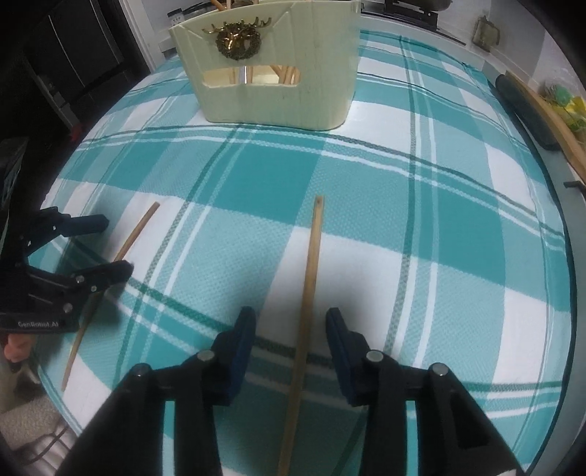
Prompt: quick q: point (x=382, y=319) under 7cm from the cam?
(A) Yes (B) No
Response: (B) No

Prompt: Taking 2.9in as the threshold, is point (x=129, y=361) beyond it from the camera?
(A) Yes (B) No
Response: (A) Yes

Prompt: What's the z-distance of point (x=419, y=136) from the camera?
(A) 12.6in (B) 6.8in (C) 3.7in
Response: (B) 6.8in

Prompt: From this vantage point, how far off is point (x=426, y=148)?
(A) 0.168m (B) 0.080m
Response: (A) 0.168m

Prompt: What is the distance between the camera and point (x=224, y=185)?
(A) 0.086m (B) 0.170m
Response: (B) 0.170m

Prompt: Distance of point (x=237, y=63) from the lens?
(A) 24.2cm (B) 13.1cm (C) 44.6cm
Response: (B) 13.1cm

